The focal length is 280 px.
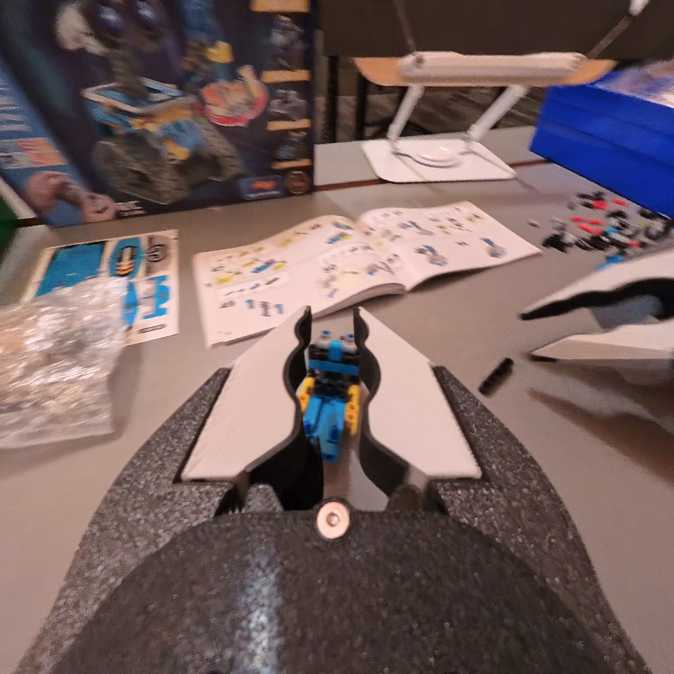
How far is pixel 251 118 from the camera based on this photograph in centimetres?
30.5

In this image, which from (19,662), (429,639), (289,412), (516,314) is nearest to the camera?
(429,639)

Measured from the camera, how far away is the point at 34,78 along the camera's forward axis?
0.23 metres

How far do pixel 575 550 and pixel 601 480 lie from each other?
18.3 cm

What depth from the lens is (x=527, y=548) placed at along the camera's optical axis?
2.02 inches

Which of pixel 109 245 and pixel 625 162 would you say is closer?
pixel 109 245

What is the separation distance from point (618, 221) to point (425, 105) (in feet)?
10.64

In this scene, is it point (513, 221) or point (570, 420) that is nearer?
point (570, 420)

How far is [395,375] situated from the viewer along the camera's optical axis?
91mm

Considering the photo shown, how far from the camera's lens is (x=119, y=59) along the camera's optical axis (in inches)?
9.48

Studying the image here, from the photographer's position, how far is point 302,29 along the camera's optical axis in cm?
26.3

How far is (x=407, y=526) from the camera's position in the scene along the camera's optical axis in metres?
0.05

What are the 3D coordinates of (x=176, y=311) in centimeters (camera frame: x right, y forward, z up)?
(-14.5, 25.4, 2.3)

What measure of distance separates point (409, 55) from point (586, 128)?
324mm

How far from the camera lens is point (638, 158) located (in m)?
0.39

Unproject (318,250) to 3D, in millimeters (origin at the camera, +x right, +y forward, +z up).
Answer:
(-19, 290, 89)

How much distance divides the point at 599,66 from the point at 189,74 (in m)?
0.47

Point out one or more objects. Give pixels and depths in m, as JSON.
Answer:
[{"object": "plain grey table", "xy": [562, 456], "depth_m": 0.185}]
